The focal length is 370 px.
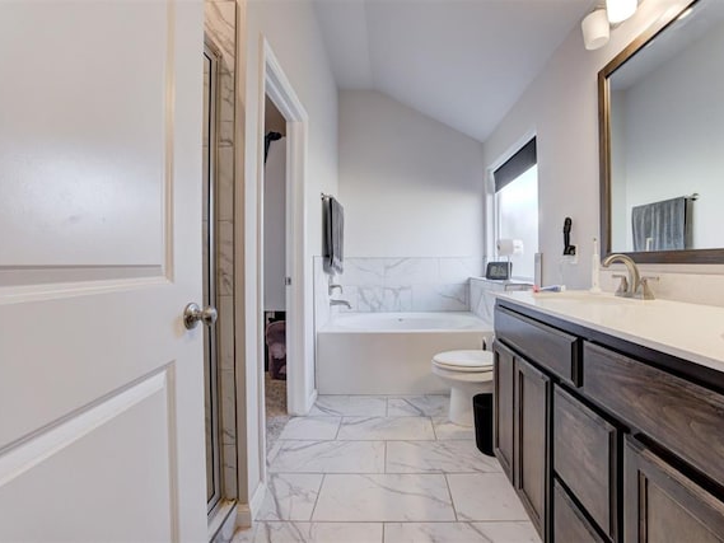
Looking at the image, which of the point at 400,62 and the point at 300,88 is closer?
the point at 300,88

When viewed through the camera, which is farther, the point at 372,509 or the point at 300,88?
the point at 300,88

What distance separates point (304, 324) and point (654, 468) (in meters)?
2.06

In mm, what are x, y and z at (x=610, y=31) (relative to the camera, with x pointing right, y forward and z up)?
(1115, 1584, 1080)

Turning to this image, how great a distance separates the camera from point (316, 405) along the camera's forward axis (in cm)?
270

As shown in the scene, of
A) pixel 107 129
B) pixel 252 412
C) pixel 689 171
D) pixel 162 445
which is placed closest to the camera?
pixel 107 129

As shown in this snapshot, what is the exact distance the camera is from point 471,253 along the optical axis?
12.4 ft

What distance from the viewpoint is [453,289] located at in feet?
12.5

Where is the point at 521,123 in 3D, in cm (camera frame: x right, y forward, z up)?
(120, 268, 111)

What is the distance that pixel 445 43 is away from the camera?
2511 mm

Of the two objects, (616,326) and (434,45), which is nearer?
(616,326)

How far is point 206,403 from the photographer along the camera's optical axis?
4.68 ft

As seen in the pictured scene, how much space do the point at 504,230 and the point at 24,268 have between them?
3605mm

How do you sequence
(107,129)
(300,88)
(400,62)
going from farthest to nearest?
(400,62), (300,88), (107,129)

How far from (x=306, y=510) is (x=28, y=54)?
1.70m

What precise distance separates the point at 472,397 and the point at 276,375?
5.85 feet

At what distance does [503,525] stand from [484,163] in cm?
321

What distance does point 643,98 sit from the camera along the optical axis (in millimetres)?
1423

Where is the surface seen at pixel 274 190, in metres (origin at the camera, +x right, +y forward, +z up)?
(-0.76, 3.23, 0.71)

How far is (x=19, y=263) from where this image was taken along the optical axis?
0.50m

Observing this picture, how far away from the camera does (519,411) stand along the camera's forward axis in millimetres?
1413

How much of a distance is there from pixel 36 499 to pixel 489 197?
3.78 metres

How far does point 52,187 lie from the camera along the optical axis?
55cm
